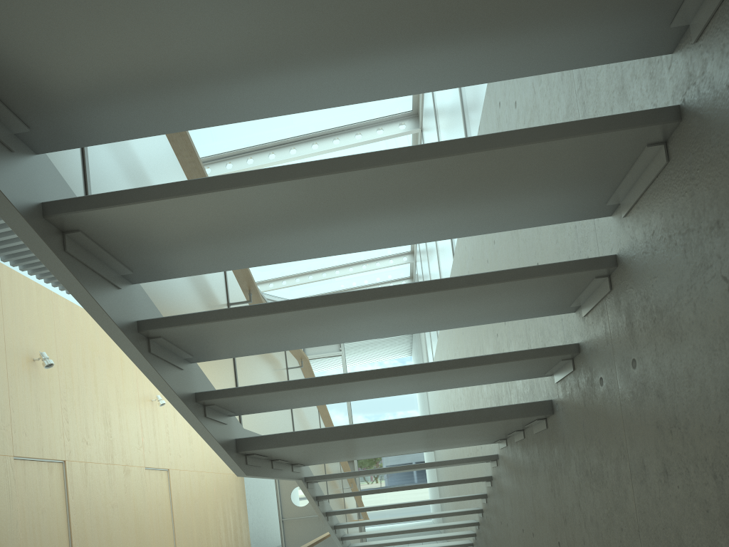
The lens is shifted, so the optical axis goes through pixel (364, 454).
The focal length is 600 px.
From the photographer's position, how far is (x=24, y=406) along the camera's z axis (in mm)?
6502

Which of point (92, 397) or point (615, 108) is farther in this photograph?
point (92, 397)

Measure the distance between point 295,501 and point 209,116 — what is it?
44.8 ft

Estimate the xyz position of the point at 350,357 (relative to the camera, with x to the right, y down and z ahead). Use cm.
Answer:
(-34, -238, 1490)

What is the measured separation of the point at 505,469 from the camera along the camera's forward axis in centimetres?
437

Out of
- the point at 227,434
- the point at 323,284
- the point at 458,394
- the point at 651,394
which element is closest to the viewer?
the point at 651,394

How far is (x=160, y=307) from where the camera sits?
222 centimetres

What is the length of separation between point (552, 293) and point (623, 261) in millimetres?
282

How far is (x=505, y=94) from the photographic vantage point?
3.02 m

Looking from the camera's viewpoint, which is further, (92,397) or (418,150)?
(92,397)

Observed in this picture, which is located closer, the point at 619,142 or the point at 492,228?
the point at 619,142

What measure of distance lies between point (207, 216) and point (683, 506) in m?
1.45

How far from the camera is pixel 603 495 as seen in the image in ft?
7.35

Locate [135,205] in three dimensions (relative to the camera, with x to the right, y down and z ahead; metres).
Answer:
(-0.55, -0.60, 1.46)

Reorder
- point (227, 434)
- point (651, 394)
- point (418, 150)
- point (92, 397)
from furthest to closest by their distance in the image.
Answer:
1. point (92, 397)
2. point (227, 434)
3. point (651, 394)
4. point (418, 150)

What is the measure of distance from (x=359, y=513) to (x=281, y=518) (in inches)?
75.4

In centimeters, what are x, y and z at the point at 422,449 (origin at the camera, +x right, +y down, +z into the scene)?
(41, -3, 432)

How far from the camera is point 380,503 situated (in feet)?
48.0

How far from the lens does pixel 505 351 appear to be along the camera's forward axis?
3847 mm

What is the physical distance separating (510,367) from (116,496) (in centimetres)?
715

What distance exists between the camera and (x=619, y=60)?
54.2 inches

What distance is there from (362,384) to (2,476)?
16.7ft

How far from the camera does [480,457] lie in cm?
465
